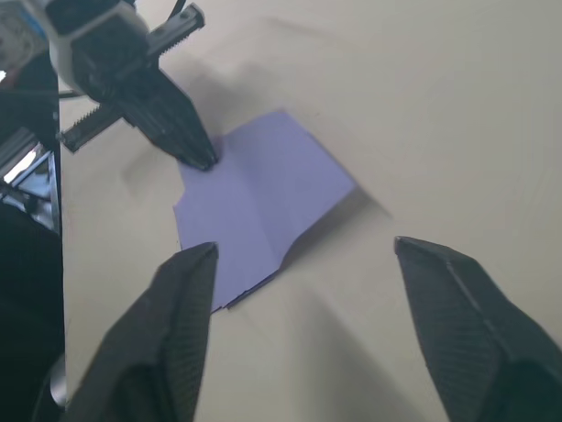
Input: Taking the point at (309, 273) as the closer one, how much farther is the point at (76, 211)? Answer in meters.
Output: 0.104
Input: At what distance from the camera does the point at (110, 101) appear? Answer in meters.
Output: 0.212
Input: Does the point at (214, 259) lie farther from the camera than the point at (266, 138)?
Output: No
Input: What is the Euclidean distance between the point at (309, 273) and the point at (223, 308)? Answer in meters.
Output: 0.042
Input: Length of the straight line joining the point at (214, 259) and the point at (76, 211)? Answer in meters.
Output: 0.205
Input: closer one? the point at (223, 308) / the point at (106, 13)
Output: point at (223, 308)
